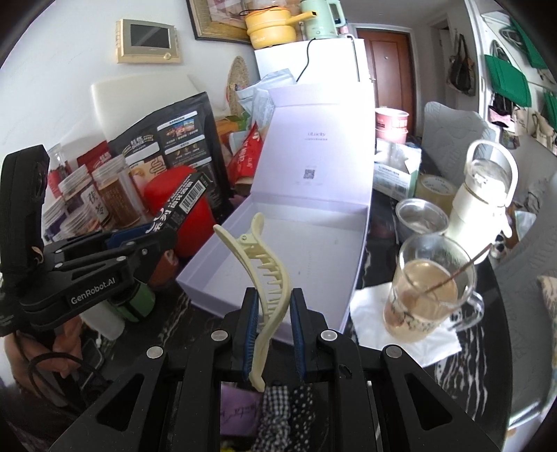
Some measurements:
Between the checked fabric scrunchie @ <282, 414> and the box lid @ <320, 150>, the distance is 40 centimeters.
In this photo, of the checked fabric scrunchie @ <282, 414> and the metal cup @ <421, 217>, the more distant one is the metal cup.
Comparing how far the white box @ <316, 284> and the box lid @ <320, 150> are from the camera, the farther is the box lid.
The camera is separated from the surface at <287, 301> by 11 centimeters.
Looking through the camera, the lip gloss box @ <184, 202> is about 18 centimeters away.
From the lens, the surface at <404, 218> is about 33 centimeters away.
